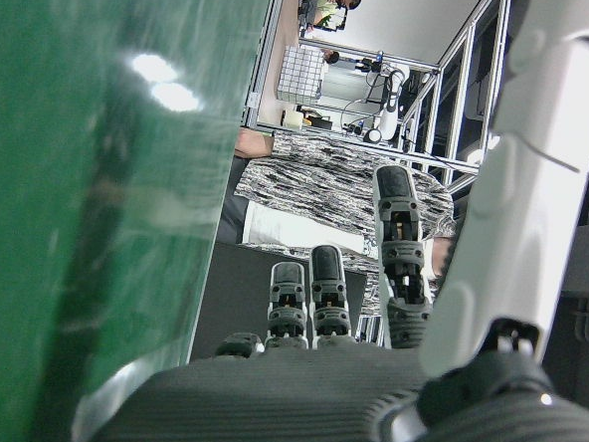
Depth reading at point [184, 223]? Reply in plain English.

18.8 centimeters or so.

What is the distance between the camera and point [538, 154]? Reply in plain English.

That's 6.9 centimeters.

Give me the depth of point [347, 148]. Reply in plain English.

That's 135.1 centimeters.

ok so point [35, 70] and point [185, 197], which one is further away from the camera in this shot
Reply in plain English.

Point [185, 197] sits farther back.

